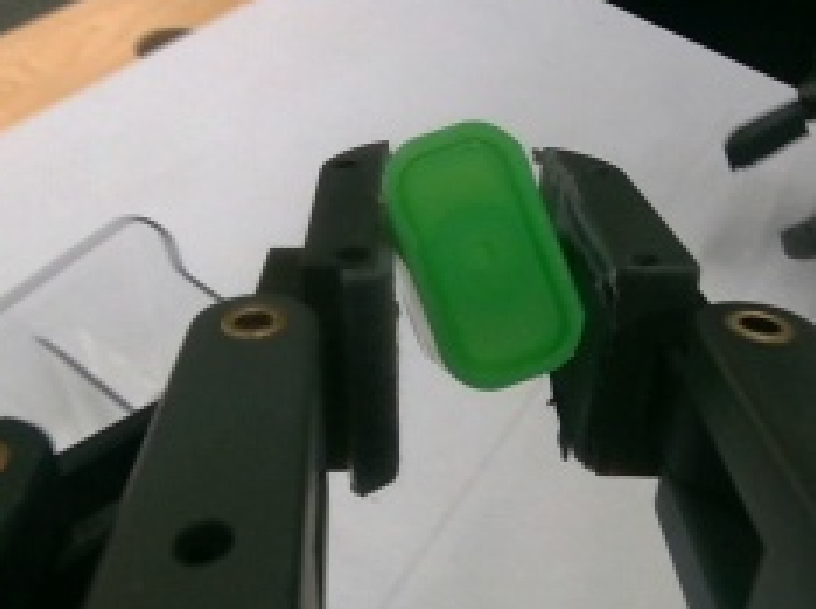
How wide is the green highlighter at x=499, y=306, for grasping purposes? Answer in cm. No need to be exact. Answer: 2 cm.
